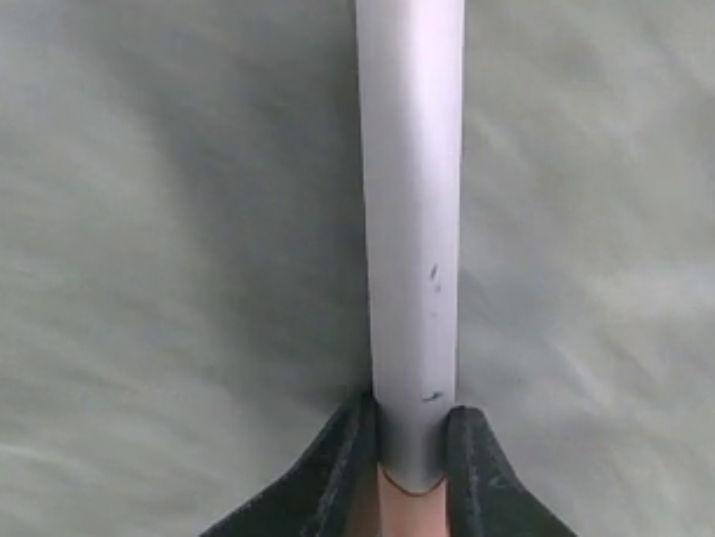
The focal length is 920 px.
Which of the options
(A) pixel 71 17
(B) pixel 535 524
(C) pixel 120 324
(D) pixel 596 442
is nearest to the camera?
(B) pixel 535 524

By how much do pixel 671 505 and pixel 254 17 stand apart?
12.7cm

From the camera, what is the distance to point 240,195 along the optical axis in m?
0.128

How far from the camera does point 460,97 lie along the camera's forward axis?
11.8 cm

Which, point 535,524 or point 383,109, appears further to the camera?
point 383,109

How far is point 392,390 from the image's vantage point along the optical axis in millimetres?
141

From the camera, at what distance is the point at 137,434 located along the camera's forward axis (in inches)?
5.79

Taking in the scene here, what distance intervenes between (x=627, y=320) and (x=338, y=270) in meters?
0.051

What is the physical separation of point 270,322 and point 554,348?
0.048m

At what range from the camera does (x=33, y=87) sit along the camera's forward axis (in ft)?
0.382

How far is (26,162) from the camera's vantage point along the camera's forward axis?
0.398 feet

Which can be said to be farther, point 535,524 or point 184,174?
point 184,174

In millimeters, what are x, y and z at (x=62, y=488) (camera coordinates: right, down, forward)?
(-47, 35, 150)

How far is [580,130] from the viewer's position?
0.131 meters

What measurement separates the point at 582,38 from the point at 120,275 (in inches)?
2.82

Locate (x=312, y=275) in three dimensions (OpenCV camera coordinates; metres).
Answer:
(-0.006, 0.001, 0.137)

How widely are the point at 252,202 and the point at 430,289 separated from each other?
0.090ft

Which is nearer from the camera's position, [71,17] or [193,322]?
[71,17]

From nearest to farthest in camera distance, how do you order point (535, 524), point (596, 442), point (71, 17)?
point (535, 524), point (71, 17), point (596, 442)

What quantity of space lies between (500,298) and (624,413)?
3.9 centimetres

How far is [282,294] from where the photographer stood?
0.138 metres

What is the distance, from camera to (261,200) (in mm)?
129

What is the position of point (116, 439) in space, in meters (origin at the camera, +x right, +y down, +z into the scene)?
(-0.037, 0.027, 0.147)
